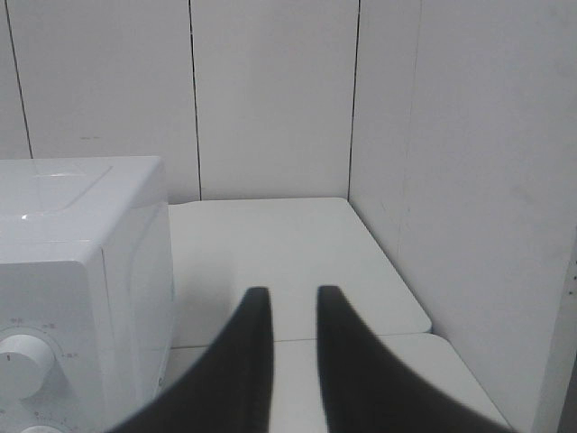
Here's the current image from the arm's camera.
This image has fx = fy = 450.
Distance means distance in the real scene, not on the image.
direct distance point (226, 256)–point (111, 33) - 17.0 inches
direct distance point (319, 210)–point (364, 277) - 10.2 inches
direct distance point (52, 320)–point (462, 171) - 16.4 inches
point (111, 33) camera depth - 30.7 inches
further back: point (319, 210) or point (462, 171) - point (319, 210)
